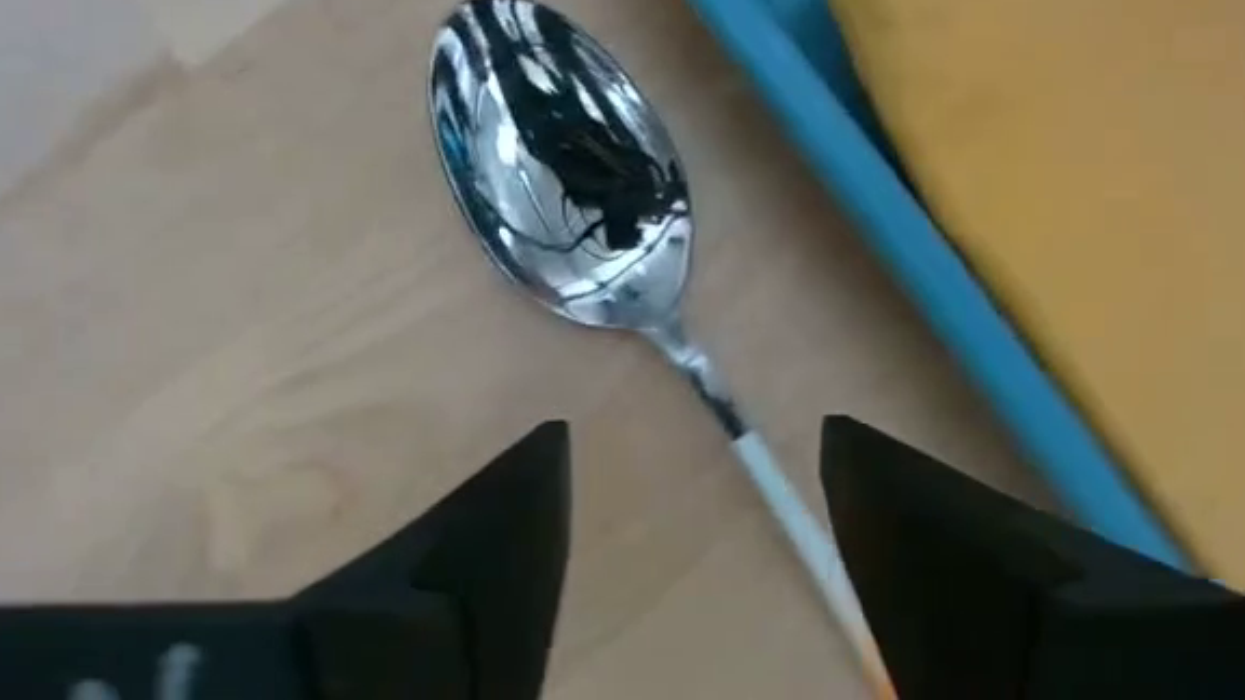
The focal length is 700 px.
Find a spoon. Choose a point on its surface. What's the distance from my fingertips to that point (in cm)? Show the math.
Where the fingertips would meet: at (691, 442), depth ≈ 11.0 cm
Spoon: at (563, 197), depth ≈ 13.9 cm
Forward = object depth - fingertip depth = 13.9 - 11.0 = 2.9 cm
Right of the fingertips ≈ -2.3 cm
Down from the fingertips ≈ -4.3 cm
Distance = sqrt(forward^2 + right^2 + down^2) = sqrt(2.9^2 + (-2.3)^2 + (-4.3)^2) = 5.7 cm
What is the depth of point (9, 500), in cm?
13.7
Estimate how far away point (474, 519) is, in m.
0.072
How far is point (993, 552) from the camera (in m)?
0.064
